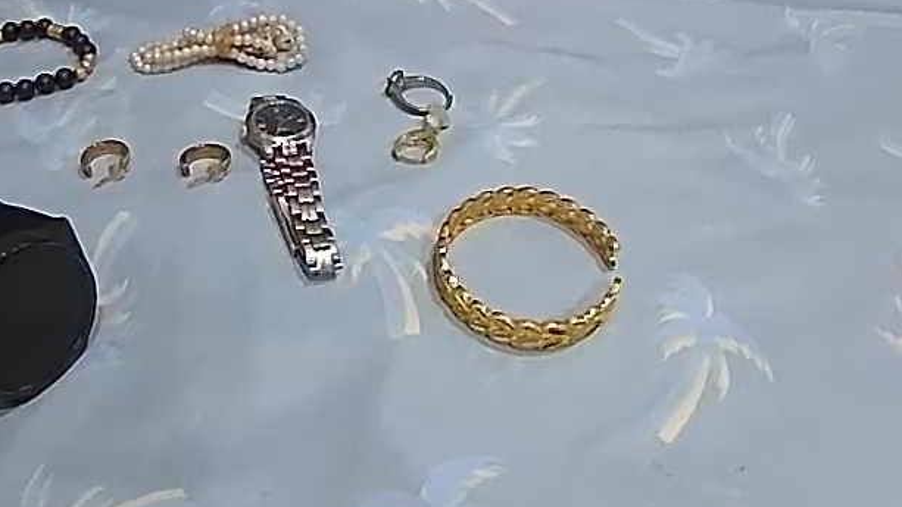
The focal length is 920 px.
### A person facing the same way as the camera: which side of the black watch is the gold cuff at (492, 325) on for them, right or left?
Right

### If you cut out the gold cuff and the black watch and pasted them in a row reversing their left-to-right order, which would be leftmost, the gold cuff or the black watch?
The gold cuff

